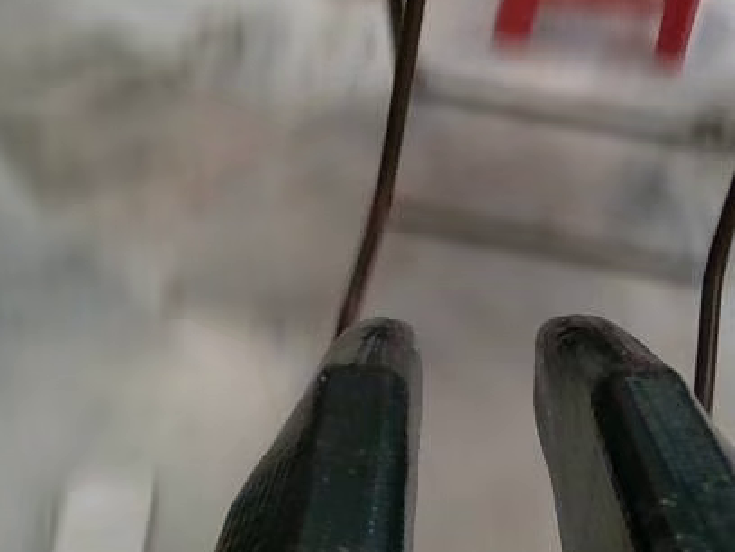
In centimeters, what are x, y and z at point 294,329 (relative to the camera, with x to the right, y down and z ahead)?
(-8.6, 6.5, 89.1)

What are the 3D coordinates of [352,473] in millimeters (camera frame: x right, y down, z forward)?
(-1, 17, 62)

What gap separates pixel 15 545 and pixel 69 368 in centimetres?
20.1

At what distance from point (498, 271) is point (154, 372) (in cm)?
43.6

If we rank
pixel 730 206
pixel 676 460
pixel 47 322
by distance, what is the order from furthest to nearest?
pixel 47 322
pixel 730 206
pixel 676 460

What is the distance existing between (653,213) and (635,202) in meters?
0.03

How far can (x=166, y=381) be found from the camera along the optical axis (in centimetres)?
86.1

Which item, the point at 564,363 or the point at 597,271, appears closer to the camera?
the point at 564,363

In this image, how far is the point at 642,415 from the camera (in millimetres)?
67

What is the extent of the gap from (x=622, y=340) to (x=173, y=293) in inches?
34.73

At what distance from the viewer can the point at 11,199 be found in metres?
1.01

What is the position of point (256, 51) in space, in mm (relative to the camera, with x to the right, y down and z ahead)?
(-178, -366, 1216)

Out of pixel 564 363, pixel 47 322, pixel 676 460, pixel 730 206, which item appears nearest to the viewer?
pixel 676 460

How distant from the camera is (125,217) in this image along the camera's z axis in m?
0.99

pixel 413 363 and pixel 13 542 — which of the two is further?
pixel 13 542

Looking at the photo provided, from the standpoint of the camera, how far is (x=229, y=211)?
1.00 metres

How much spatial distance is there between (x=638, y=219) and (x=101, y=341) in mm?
716

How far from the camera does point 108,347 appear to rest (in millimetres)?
888

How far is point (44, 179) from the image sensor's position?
3.383 ft

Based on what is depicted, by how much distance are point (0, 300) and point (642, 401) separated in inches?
38.52

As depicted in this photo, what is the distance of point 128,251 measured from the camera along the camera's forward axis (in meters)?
0.96

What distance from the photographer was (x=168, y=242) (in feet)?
3.17

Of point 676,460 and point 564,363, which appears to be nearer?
point 676,460
